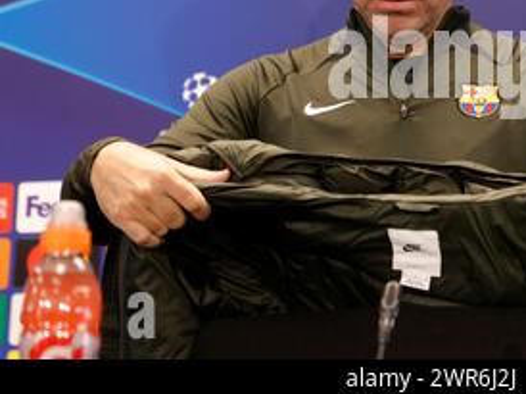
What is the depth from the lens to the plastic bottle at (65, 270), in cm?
219.7
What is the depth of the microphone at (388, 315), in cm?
220.2
